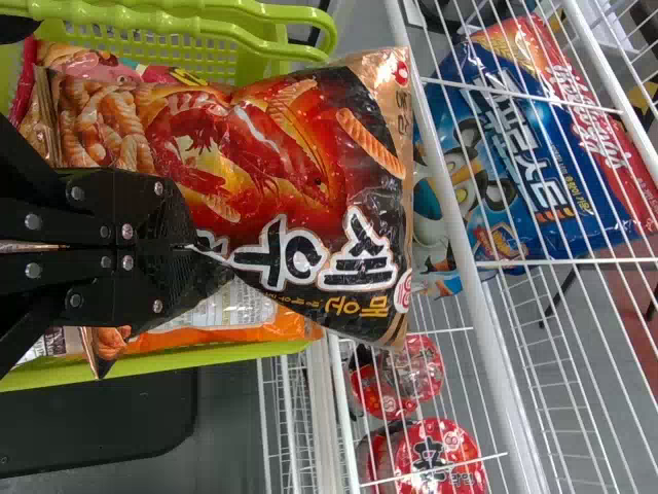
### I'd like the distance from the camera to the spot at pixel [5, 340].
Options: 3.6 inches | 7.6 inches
3.6 inches

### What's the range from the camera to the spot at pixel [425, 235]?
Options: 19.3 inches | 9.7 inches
19.3 inches

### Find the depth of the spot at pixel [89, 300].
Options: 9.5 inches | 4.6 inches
4.6 inches

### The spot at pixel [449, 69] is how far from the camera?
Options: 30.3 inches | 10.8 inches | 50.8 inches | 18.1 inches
18.1 inches

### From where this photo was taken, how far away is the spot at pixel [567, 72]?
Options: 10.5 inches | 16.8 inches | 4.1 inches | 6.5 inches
16.8 inches

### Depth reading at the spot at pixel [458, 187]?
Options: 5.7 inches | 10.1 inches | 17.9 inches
17.9 inches

